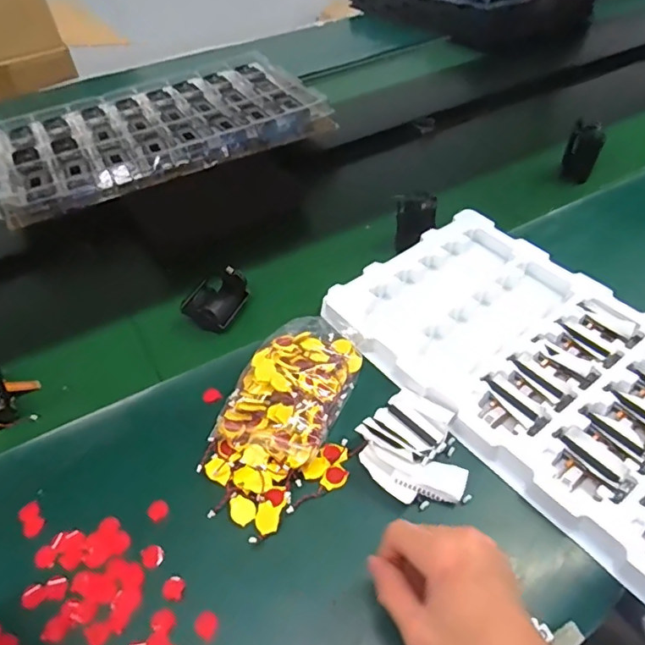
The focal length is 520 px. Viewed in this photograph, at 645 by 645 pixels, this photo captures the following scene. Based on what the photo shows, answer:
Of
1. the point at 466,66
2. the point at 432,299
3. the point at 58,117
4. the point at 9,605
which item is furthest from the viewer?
the point at 466,66

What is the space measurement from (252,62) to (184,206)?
45.3 centimetres

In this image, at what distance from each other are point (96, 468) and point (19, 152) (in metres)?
0.582

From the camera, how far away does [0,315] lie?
65.7 centimetres

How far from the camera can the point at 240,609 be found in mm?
384

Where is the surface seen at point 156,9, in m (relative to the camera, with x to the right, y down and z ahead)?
(-0.731, -1.373, 2.279)

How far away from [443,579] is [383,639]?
0.314 feet

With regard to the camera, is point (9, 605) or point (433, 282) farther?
point (433, 282)

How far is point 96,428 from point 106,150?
0.491 m

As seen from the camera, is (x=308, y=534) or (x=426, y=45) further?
(x=426, y=45)

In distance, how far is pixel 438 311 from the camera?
1.873ft

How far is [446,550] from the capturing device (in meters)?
0.313

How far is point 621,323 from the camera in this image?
21.15 inches

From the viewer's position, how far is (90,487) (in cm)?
44.4

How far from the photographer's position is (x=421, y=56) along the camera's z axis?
1.206 meters

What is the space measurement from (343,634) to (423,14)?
4.382 ft

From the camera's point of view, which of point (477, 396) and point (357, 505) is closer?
point (357, 505)

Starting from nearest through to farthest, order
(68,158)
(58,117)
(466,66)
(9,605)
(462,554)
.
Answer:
(462,554) < (9,605) < (68,158) < (58,117) < (466,66)

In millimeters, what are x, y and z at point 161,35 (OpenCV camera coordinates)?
(-740, -1317, 2381)

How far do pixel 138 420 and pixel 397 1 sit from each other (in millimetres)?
1278

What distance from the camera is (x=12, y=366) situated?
562 mm

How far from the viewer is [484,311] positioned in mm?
569

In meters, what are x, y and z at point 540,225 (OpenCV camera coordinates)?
(0.279, -0.124, 0.680)
